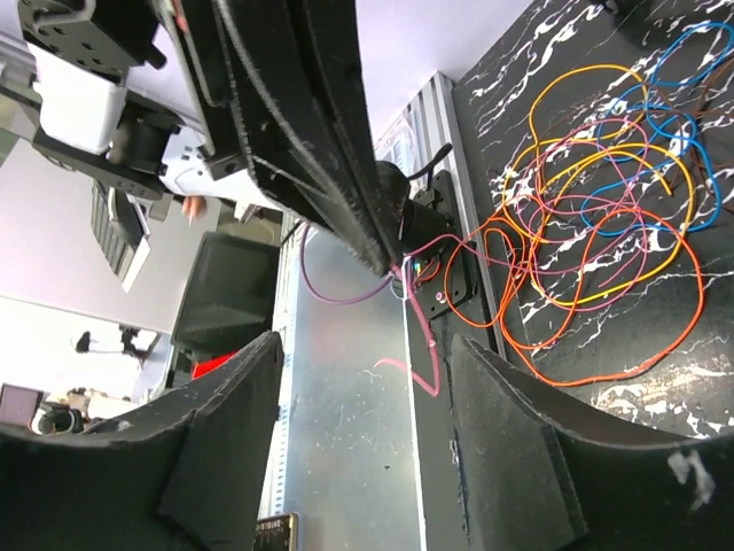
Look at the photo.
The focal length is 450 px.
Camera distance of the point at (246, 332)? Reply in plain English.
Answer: Roughly 168.1 centimetres.
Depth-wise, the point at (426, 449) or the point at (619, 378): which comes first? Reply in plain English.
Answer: Closer: the point at (619, 378)
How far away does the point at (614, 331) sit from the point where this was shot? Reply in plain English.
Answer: Around 34.5 centimetres.
